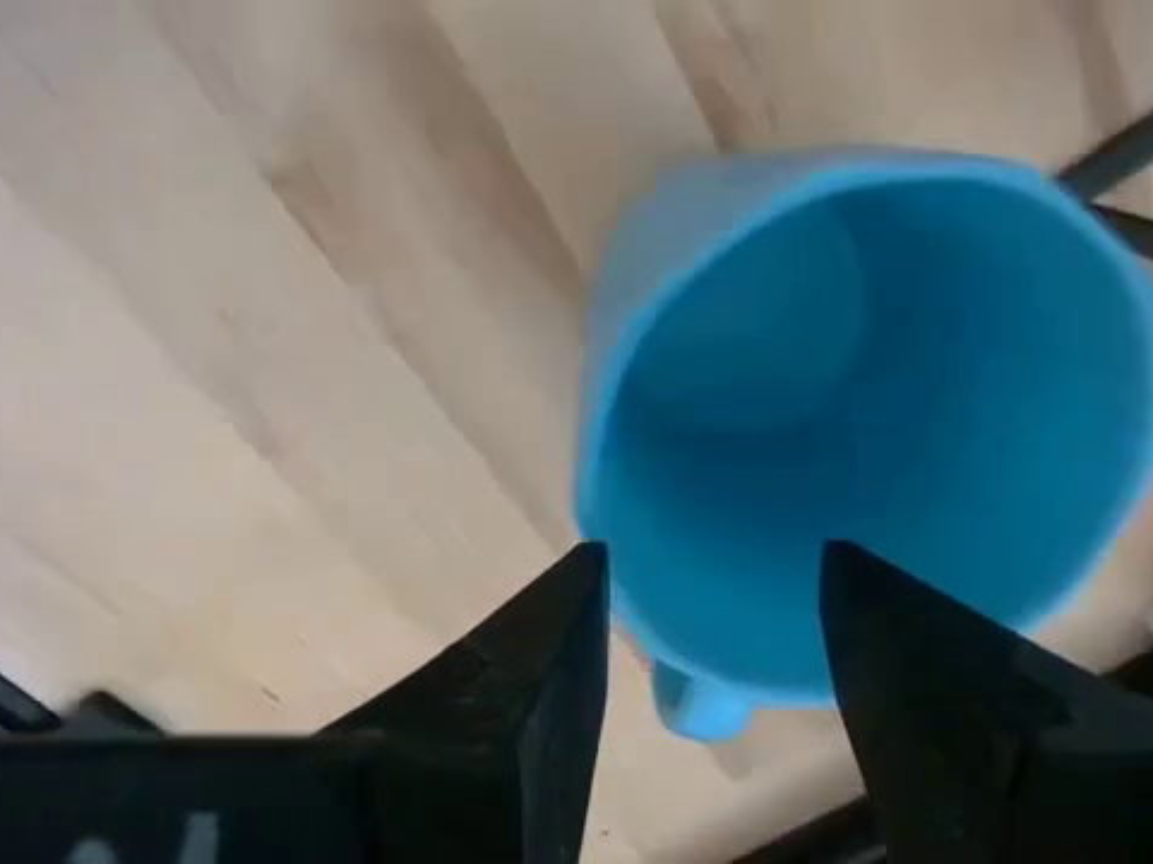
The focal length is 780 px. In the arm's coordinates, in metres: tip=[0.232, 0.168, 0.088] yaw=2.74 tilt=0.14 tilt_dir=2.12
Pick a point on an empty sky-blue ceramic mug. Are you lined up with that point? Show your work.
Empty sky-blue ceramic mug: pixel (873, 411)
Where the gripper would land: (647, 345)
Error right in the image ≈ 0.052 m
Error up in the image ≈ -0.010 m
Image right, in the arm's axes = (cos(yaw), sin(yaw)) = (cos(2.74), sin(2.74)) = (-0.920, 0.391)
Image up, in the arm's axes = (-sin(yaw), cos(yaw)) = (-0.391, -0.920)
Move = error right · image right + error up · image up = 0.052 · (-0.920, 0.391) + (-0.010) · (-0.391, -0.920) = (-0.044, 0.030) m
Target = tip + move = (0.232, 0.168) + (-0.044, 0.030) = (0.188, 0.198) m
Length of the move = √((-0.044)² + 0.030²) = 0.053 m
Lined up (within 0.02 m)? 0.053 ≥ 0.02, so no
